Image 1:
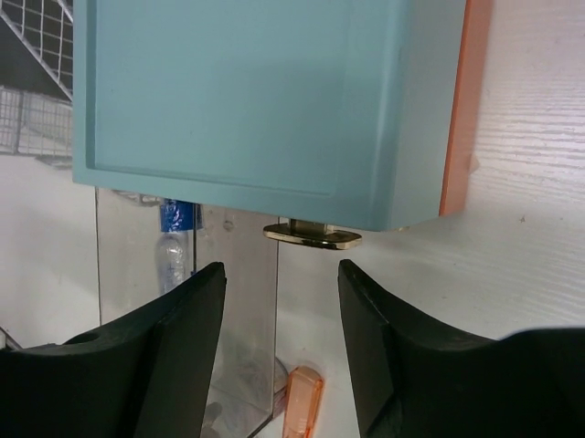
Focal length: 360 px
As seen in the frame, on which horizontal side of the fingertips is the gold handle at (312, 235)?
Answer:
Right.
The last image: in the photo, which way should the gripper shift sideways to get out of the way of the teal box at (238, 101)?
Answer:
Right.
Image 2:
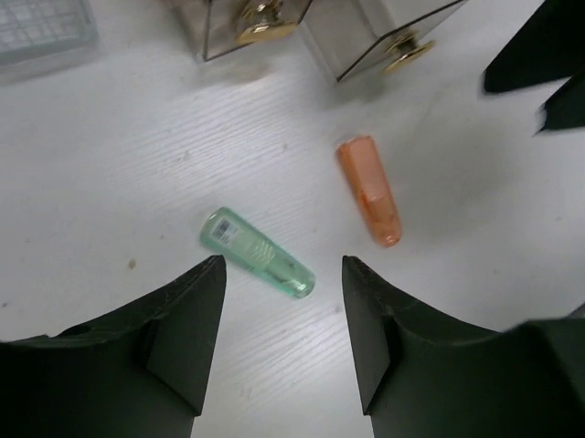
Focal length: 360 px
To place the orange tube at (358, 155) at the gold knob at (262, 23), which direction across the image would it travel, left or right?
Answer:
Left.
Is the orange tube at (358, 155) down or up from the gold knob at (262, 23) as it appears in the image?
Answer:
Down.
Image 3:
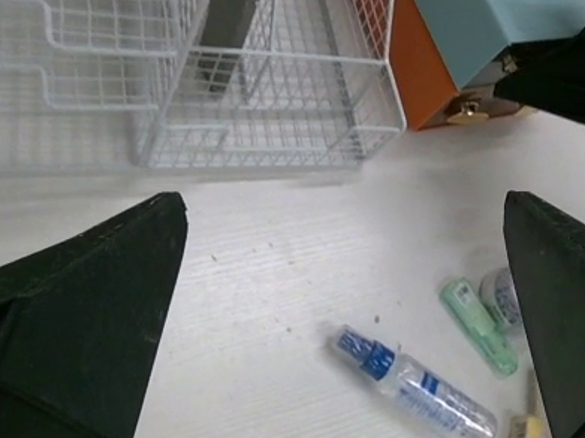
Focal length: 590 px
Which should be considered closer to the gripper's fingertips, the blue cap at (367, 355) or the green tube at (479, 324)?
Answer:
The blue cap.
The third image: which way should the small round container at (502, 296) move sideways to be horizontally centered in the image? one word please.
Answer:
Left.
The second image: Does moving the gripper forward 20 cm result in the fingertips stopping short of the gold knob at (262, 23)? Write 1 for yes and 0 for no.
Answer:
0
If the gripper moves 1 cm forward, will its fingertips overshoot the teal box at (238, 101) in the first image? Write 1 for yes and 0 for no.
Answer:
0
